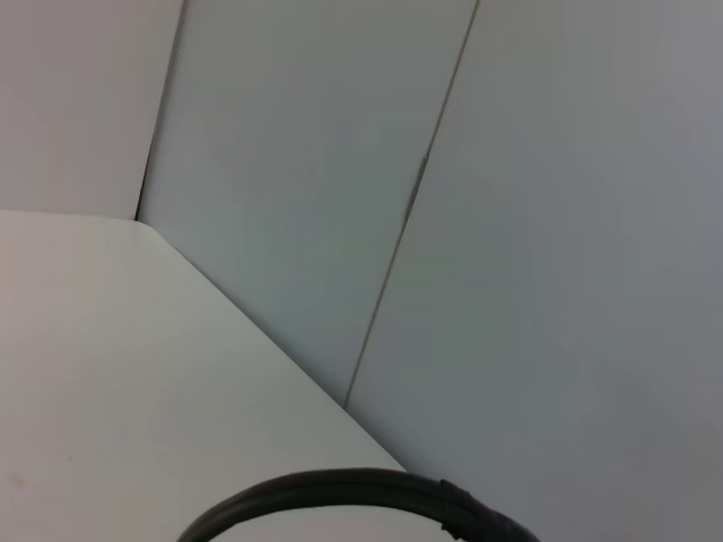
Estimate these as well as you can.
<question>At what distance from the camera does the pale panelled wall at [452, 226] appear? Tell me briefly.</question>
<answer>From the viewpoint of this photo, the pale panelled wall at [452, 226] is 0.454 metres away.</answer>
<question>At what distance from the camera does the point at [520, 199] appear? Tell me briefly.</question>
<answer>From the viewpoint of this photo, the point at [520, 199] is 0.416 metres away.</answer>
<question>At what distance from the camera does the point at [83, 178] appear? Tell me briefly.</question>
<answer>From the viewpoint of this photo, the point at [83, 178] is 0.724 metres away.</answer>
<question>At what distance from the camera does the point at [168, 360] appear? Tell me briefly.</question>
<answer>From the viewpoint of this photo, the point at [168, 360] is 0.513 metres away.</answer>
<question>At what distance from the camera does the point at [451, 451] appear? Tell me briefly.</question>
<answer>From the viewpoint of this photo, the point at [451, 451] is 0.459 metres away.</answer>
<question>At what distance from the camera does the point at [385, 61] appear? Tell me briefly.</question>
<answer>From the viewpoint of this photo, the point at [385, 61] is 0.498 metres away.</answer>
